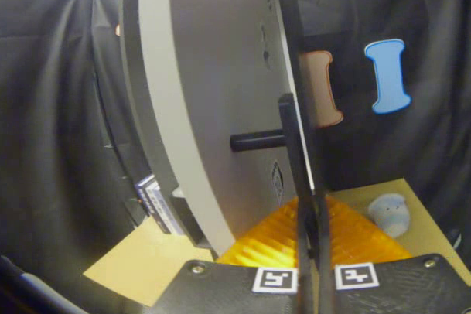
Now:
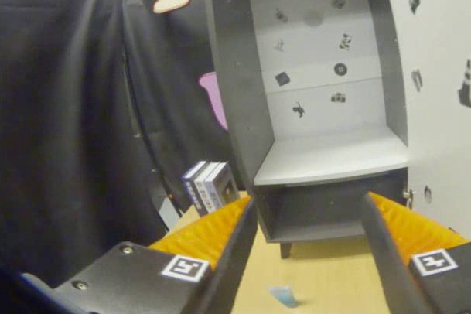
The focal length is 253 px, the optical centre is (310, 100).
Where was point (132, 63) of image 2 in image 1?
[101, 80]
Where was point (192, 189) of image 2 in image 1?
[145, 196]
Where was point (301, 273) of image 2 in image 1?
hidden
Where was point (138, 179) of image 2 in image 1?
[109, 185]
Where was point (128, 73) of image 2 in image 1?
[98, 90]
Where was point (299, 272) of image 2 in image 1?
hidden
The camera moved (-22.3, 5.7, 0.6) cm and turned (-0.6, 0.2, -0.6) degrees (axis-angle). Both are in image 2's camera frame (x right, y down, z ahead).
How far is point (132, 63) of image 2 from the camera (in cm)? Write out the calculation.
Match in image 1: (101, 80)
Lens distortion: too large to triangulate
Depth by eye ≈ 85.9 cm
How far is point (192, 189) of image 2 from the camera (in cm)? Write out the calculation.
Match in image 1: (145, 196)
Lens distortion: too large to triangulate
Depth by eye ≈ 67.0 cm
